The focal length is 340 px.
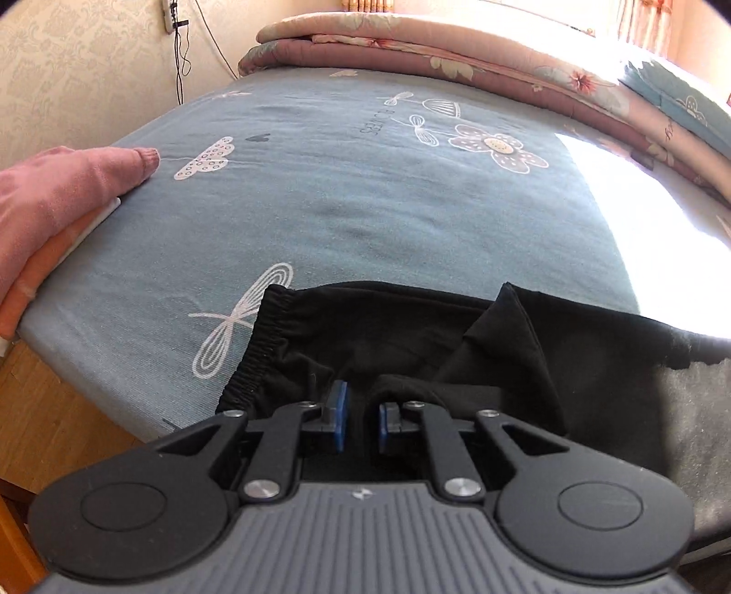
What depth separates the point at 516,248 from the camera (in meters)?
0.326

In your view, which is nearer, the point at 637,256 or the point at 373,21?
the point at 637,256

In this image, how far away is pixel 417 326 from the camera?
0.834 ft

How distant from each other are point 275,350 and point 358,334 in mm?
61

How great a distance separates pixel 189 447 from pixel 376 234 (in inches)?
10.87

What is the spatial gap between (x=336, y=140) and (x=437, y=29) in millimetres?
671

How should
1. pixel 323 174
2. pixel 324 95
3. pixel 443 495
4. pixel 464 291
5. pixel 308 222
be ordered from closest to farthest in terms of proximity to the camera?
1. pixel 443 495
2. pixel 464 291
3. pixel 308 222
4. pixel 323 174
5. pixel 324 95

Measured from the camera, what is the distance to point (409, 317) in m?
0.255

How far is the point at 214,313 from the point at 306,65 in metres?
0.993

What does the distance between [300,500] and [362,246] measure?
0.901ft

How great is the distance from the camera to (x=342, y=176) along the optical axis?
39.4cm

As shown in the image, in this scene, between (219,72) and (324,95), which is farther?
(219,72)

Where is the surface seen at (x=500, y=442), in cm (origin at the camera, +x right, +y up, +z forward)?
(3.5, -3.3, 7.6)

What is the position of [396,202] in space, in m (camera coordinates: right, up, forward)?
(0.038, 0.118, 0.364)

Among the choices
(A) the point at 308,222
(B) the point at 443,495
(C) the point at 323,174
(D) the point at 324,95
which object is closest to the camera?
(B) the point at 443,495

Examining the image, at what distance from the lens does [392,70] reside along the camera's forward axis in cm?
82.4

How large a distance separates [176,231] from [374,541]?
1.198ft

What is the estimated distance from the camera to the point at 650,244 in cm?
36.6

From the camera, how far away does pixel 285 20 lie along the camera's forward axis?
2.691ft

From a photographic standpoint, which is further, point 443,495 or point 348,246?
point 348,246

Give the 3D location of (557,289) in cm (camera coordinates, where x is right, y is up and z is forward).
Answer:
(18.8, 1.8, 29.0)

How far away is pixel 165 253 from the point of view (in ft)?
0.995

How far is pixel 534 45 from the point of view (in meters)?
0.663
